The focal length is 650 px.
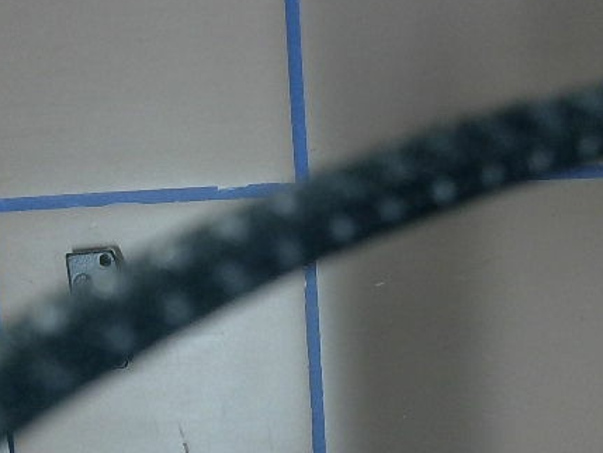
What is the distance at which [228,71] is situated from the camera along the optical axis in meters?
0.472

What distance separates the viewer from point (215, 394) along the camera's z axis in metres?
0.494

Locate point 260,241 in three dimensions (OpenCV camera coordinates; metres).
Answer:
(-0.009, 0.003, 0.151)

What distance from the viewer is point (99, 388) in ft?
1.626

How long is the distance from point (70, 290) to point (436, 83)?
1.005 feet

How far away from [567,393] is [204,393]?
0.275 metres

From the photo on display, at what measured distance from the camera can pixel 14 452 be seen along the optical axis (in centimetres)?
50.1

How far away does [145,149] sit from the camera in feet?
1.569

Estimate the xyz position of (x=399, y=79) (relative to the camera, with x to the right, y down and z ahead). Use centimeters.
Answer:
(7.0, -10.5, 47.0)

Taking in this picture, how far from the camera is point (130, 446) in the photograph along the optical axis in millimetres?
499

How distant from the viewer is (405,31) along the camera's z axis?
466 mm

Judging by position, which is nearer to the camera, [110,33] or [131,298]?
[131,298]

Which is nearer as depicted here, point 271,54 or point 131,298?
point 131,298

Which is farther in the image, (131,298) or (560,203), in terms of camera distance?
(560,203)

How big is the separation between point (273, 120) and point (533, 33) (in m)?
0.194

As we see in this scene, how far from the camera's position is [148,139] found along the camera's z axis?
1.566ft

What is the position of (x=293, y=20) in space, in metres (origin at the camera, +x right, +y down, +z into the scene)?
(-0.006, -0.146, 0.468)

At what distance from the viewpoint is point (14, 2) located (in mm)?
470

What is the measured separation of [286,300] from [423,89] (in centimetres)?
18.3

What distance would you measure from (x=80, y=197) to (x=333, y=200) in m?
0.364

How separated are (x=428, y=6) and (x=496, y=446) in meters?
0.330
